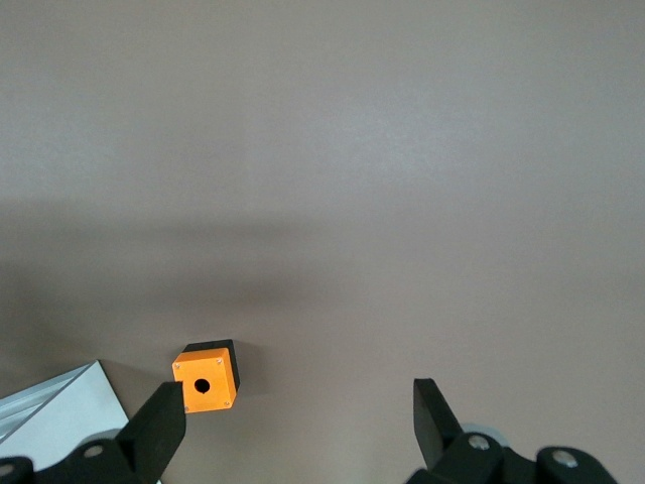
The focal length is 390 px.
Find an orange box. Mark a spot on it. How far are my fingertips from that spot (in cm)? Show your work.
Where the fingertips would meet: at (299, 385), depth ≈ 16.4 cm
Orange box: at (207, 365), depth ≈ 53.8 cm
Ahead = object depth − fingertip depth = 53.8 − 16.4 = 37.4 cm
Right of the fingertips ≈ -15.3 cm
Down from the fingertips ≈ 10.9 cm
Total distance = √(ahead² + right² + down²) = √(37.4² + (-15.3)² + 10.9²) = 41.9 cm
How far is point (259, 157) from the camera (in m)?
0.55
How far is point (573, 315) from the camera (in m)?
0.59
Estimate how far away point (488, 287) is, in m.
0.59
